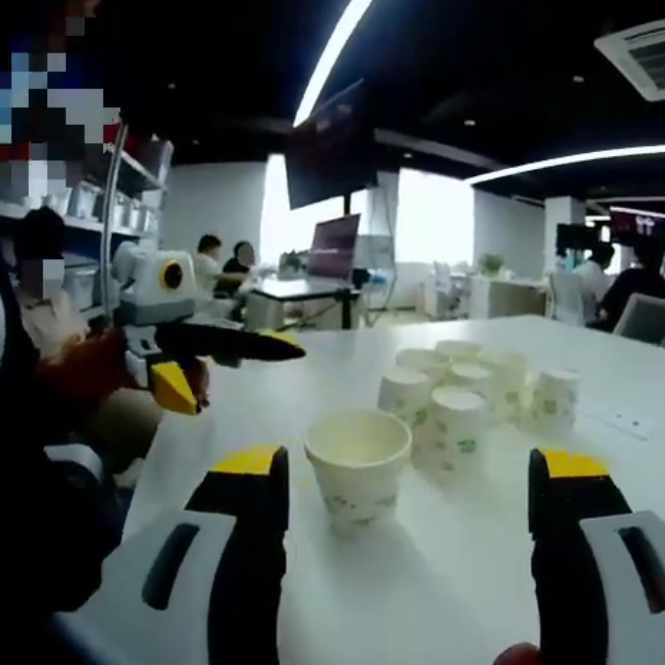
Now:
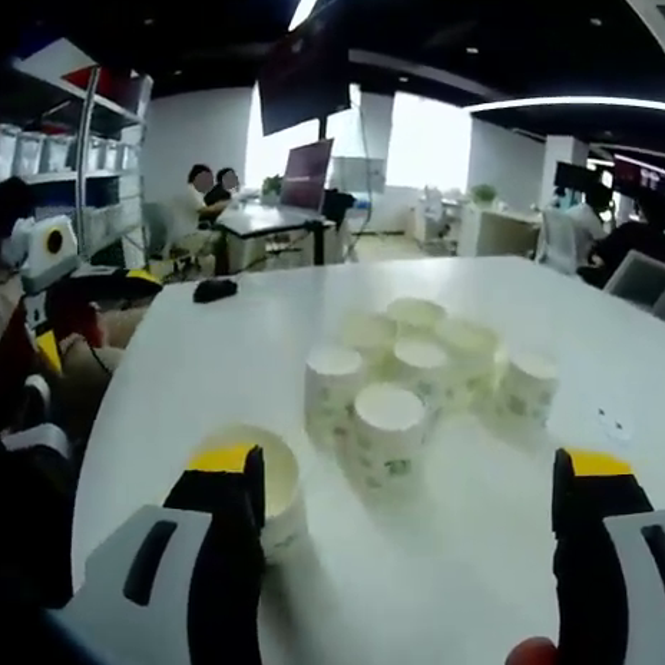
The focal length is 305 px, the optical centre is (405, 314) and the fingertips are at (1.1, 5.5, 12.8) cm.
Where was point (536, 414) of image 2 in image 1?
[566, 413]
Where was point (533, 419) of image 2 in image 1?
[564, 417]
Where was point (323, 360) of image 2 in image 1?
[394, 377]
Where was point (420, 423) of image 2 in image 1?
[481, 410]
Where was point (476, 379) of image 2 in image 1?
[513, 393]
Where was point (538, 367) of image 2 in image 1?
[564, 373]
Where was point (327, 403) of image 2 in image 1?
[401, 410]
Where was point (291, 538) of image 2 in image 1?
[379, 508]
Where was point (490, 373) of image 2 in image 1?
[522, 393]
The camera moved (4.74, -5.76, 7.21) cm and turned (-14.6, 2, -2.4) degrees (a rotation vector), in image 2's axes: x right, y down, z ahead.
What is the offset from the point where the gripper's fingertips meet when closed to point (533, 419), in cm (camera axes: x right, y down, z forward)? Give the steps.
In image 1: (564, 417)
Lens distortion: too large to triangulate
Depth by eye ≈ 26.4 cm
Right of the camera ≈ 12.4 cm
Down from the camera ≈ 10.1 cm
Offset = (right, down, depth) − fingertips = (12.4, 10.1, 26.4) − (1.1, 5.5, 12.8) = (11.3, 4.6, 13.6) cm
Between the fingers? no
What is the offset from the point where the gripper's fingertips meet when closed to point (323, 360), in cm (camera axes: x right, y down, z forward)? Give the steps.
In image 1: (394, 377)
Lens distortion: small
With the camera's turn undone = (394, 377) rotated by (14.6, -2, 2.4) degrees = (383, 298)
Disparity in y = 298 − 360 = -62 px
Pixels from centre = 298 − 314 = -16 px
Depth = (focal length × move down − pixels from centre × move ahead) / disparity = (305 × (-5.76) − (-16) × 7.21) / (-62) = (-1756.8 − (-115.36)) / (-62) = -1641.44 / (-62) = 26.5 cm
Right of the camera ≈ -7.4 cm
Down from the camera ≈ 4.1 cm
Offset = (right, down, depth) − fingertips = (-7.4, 4.1, 26.5) − (1.1, 5.5, 12.8) = (-8.5, -1.4, 13.7) cm
Between the fingers? no
